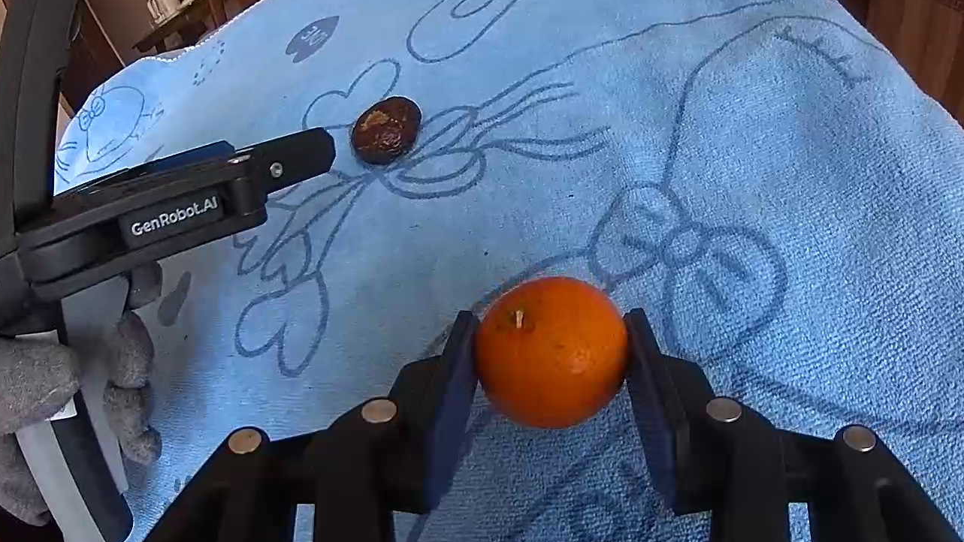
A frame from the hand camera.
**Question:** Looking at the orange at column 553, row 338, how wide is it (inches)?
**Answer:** 1.4 in

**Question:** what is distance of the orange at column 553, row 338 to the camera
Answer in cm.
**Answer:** 9.8 cm

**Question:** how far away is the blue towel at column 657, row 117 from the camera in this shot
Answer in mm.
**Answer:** 191 mm

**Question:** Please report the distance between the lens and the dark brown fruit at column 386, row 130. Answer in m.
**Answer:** 0.217 m

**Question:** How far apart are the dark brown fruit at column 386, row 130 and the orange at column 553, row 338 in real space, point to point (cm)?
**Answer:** 15.8 cm

